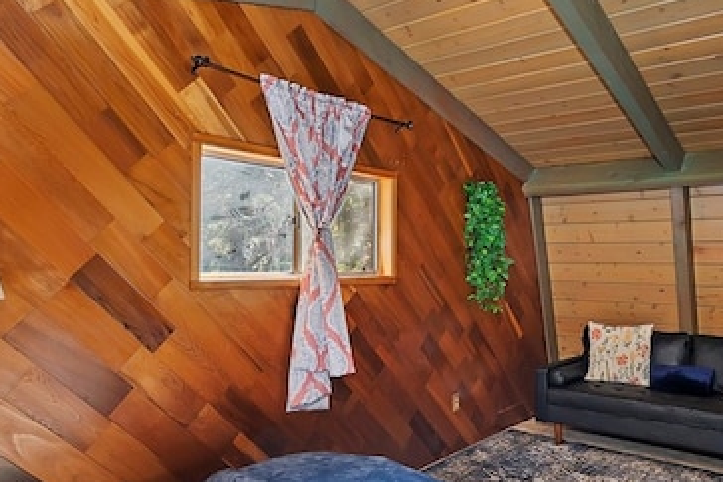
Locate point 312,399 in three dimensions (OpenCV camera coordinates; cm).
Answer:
(-24, 83, 310)

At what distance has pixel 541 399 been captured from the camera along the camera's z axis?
432 centimetres

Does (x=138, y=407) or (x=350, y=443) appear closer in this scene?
(x=138, y=407)

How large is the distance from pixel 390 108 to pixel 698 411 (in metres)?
2.78

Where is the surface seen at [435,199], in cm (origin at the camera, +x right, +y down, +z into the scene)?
(54, -29, 410)

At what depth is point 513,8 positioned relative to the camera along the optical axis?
3.09 metres

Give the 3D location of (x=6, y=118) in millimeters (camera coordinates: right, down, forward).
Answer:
(-1251, -438, 2336)

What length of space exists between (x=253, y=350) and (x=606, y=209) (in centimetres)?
314

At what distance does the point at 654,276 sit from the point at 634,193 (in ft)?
2.34

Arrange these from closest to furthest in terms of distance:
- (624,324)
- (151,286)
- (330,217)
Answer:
1. (151,286)
2. (330,217)
3. (624,324)

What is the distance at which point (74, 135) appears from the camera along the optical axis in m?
2.49

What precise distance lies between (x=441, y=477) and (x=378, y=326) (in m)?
1.07

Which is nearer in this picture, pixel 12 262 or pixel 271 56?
pixel 12 262

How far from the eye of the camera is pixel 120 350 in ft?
8.43

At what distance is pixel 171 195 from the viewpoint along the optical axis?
2.76 m

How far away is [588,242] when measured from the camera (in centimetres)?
485

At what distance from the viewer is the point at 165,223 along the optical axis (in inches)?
108

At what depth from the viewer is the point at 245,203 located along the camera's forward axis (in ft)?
10.3

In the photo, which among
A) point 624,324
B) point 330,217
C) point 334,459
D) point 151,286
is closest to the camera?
point 334,459

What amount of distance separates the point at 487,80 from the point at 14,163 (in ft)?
8.80

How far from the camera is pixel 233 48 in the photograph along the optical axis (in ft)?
9.81

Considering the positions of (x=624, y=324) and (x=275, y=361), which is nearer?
(x=275, y=361)

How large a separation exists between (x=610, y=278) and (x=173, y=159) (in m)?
3.64
